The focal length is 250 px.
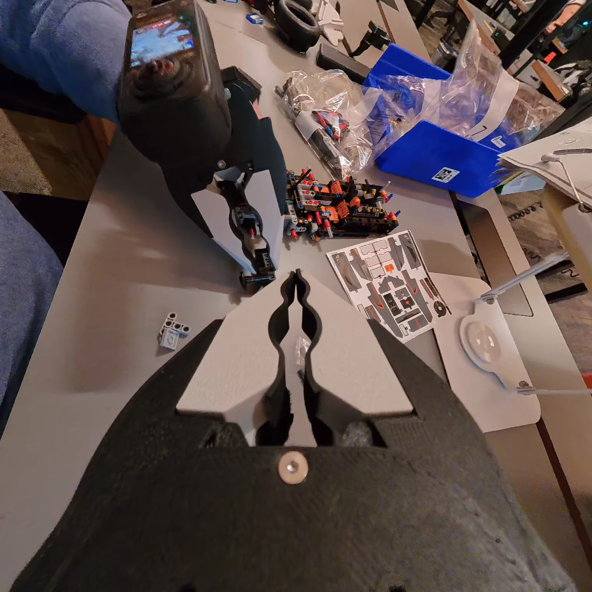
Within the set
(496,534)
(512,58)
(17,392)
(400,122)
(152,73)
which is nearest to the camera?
(496,534)

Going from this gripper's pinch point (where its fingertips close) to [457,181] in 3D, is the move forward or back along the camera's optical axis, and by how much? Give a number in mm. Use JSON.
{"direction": "forward", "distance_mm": 347}

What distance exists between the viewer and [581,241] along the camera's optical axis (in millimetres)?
243

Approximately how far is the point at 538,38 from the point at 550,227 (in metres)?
2.941

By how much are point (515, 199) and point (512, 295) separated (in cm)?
294.1

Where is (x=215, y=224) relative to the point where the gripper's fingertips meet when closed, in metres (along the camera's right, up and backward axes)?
(-0.071, 0.048, -0.066)

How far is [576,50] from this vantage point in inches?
88.08

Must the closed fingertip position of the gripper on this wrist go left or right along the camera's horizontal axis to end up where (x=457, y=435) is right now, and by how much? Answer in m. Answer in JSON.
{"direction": "right", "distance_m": 0.038}

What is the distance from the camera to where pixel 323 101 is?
437 mm

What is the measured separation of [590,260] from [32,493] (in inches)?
19.30

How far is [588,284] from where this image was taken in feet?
0.794

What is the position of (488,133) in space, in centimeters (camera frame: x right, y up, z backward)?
(32.3, 27.2, -41.6)

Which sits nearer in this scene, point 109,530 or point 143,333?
point 109,530

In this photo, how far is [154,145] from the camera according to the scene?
0.346 feet

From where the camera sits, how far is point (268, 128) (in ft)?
0.591

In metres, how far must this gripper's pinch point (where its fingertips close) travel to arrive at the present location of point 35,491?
0.227

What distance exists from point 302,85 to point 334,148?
0.429 ft

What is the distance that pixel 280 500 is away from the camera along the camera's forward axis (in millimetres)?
45

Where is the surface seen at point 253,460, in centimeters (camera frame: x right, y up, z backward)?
(-0.9, -3.3, -5.0)

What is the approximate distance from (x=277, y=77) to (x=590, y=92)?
2.163 feet

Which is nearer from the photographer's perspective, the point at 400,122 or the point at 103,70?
the point at 103,70

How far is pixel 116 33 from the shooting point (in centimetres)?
20.2

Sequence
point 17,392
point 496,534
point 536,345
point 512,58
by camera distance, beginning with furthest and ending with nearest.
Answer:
point 512,58 > point 536,345 > point 17,392 > point 496,534

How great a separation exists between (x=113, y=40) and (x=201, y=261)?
0.188 m

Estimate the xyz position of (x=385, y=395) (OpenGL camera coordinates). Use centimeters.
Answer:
(2.4, -2.7, -6.8)

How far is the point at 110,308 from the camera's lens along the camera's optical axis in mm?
223
